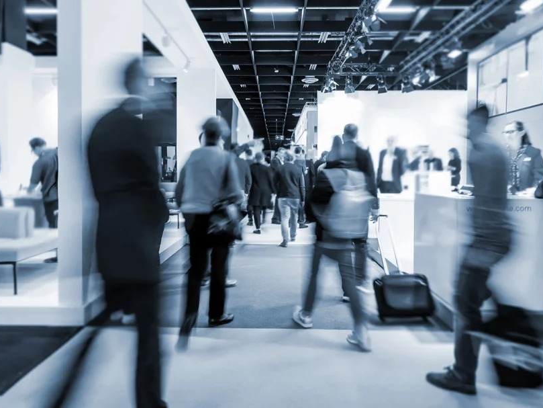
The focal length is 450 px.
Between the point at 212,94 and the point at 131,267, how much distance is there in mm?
7548

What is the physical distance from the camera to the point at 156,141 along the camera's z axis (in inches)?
72.7

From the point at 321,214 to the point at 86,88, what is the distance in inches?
79.8

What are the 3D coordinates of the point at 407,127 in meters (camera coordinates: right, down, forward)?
(3.44, -1.94, 11.44)

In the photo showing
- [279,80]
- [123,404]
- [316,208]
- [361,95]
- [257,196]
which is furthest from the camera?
[279,80]

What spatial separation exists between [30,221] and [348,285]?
425 centimetres

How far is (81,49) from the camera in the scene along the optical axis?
3.36 m

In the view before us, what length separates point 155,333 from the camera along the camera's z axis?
1823 millimetres

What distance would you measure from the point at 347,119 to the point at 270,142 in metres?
31.3

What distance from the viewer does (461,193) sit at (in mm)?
3703

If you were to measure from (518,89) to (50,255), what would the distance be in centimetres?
876

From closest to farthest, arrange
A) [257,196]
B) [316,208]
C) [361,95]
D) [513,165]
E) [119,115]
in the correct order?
1. [119,115]
2. [316,208]
3. [513,165]
4. [257,196]
5. [361,95]

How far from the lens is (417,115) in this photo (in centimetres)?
1148

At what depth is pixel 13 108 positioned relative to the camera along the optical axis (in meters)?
7.95

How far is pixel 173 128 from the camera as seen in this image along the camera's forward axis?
31.4 feet

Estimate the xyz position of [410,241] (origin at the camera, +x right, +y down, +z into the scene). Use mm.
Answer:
(2036, 551, 6598)

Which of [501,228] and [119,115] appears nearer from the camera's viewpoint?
[119,115]

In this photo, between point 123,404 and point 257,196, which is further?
point 257,196

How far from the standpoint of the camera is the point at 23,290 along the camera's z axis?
14.3 feet

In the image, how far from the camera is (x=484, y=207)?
2.31m

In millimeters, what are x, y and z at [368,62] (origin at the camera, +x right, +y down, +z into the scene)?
(2573, -3768, 11982)

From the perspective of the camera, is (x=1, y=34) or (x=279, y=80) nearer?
(x=1, y=34)

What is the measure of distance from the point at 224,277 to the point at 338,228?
0.99 m
